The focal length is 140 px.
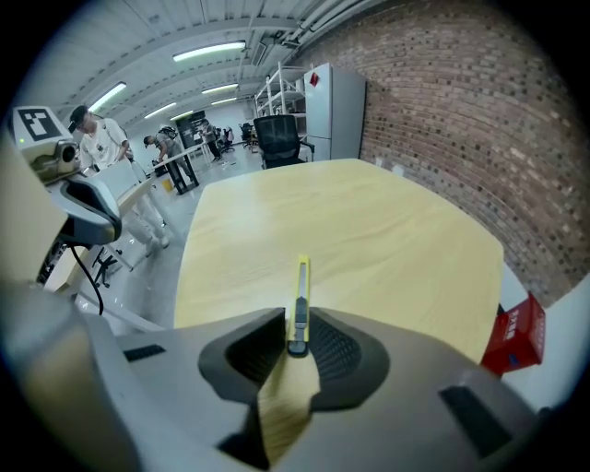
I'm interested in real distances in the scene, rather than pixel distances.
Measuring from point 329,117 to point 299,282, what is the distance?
169.9 centimetres

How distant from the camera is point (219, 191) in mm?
317

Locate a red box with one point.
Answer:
(514, 336)

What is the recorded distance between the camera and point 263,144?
131.3 cm

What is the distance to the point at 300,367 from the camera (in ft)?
0.268

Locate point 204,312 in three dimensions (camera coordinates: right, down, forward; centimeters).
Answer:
(-9.0, 7.1, 11.0)

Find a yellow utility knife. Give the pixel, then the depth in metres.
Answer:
(300, 295), 0.122 metres

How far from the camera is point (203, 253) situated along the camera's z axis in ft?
0.548

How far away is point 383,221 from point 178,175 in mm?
3434

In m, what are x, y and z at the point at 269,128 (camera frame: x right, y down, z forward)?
(-0.304, -1.191, 1.257)

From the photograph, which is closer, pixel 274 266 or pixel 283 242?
pixel 274 266

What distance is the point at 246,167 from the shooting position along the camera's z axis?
9.604 feet

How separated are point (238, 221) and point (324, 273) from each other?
156mm

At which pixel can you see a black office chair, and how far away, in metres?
[277,137], 1.320 metres

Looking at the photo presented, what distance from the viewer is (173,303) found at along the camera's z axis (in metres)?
0.759

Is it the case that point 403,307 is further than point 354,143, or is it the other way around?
point 354,143

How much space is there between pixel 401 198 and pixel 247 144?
6.390m

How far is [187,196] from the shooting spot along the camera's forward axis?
2103mm

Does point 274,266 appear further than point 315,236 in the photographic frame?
No

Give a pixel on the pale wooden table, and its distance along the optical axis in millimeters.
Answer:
(370, 230), 185 millimeters

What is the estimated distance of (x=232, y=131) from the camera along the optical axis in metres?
4.717
